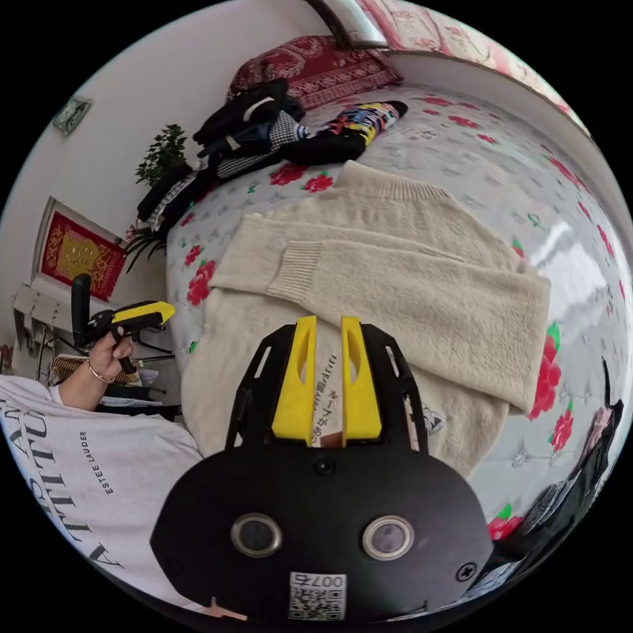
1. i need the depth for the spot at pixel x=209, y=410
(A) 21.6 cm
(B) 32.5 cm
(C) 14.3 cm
B
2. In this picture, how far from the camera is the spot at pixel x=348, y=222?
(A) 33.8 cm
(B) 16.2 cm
A
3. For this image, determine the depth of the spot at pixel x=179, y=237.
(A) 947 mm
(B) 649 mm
B
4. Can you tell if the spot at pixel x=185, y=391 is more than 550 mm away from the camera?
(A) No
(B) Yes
A
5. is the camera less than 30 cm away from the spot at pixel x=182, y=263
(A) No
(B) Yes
A
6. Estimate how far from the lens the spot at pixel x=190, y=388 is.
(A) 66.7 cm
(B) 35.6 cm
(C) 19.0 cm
B
